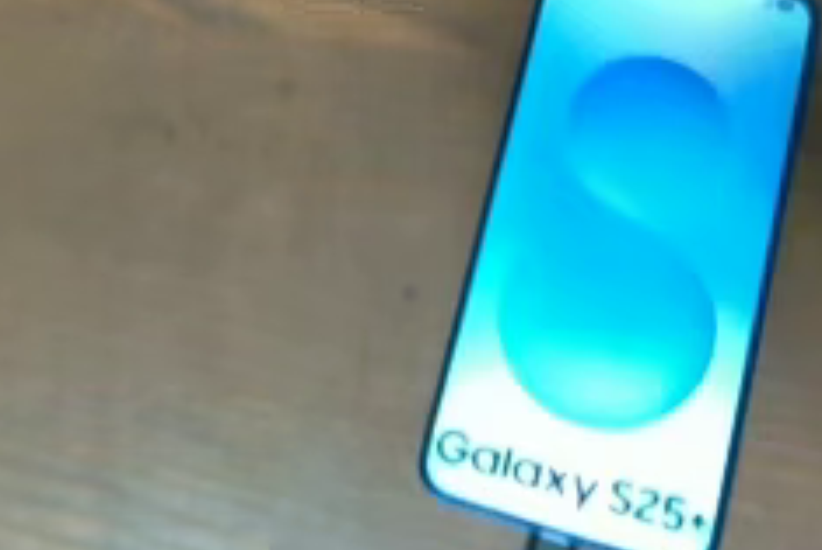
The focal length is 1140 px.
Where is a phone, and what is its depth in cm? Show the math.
Pixel: (585, 429)
Edge pixels: (484, 217), (769, 288)
Span in pixels = √((769 - 484)² + (288 - 217)²) = 294 px
True span ≈ 7.5 cm
Distance = focal length × true span / span in pixels = 1140 × 7.5 / 294 = 29.1 cm
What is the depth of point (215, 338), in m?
0.322
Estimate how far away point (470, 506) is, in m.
0.294
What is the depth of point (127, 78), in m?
0.350
